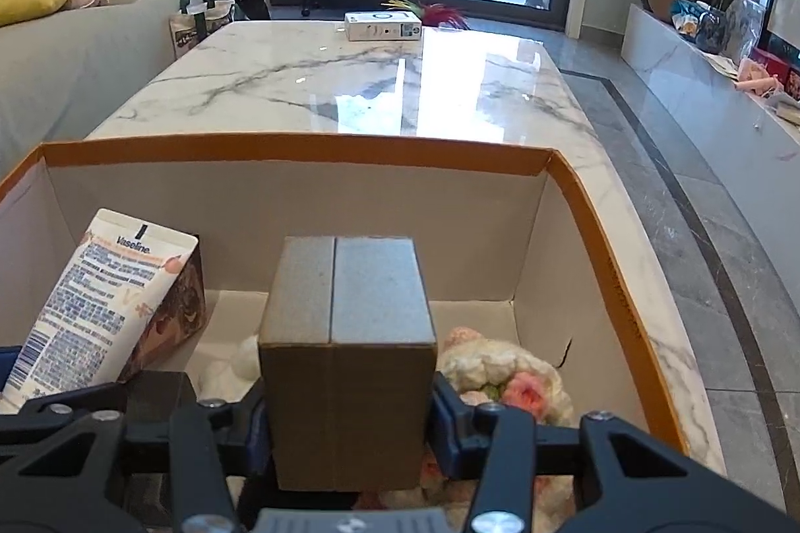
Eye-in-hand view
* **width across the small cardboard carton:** 3.7 cm
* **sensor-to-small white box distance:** 70.8 cm
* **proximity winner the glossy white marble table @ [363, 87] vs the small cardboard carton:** The small cardboard carton
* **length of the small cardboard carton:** 6.8 cm
